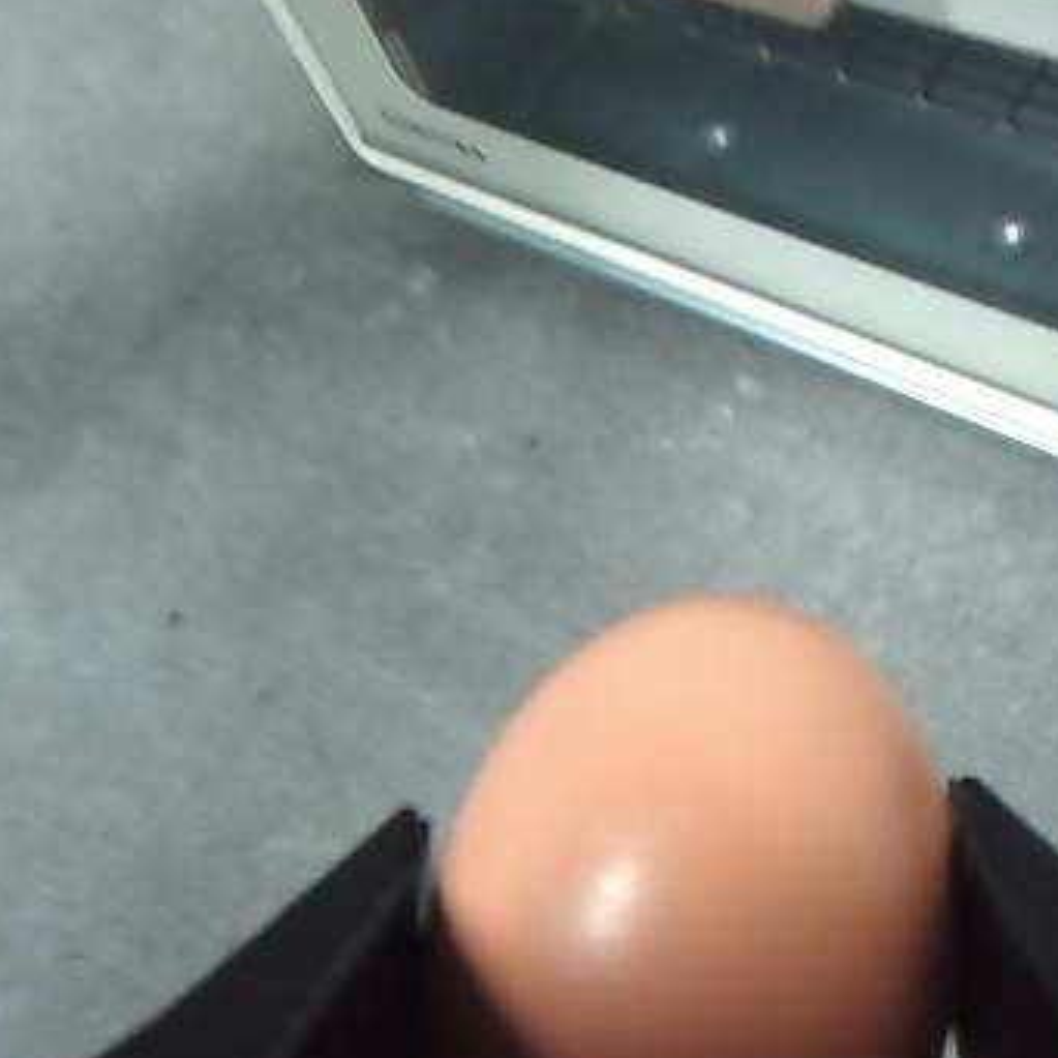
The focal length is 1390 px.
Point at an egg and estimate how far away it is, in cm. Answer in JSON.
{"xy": [693, 991], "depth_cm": 9.3}
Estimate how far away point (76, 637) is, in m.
0.44
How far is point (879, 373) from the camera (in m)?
0.40
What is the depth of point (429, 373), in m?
0.46
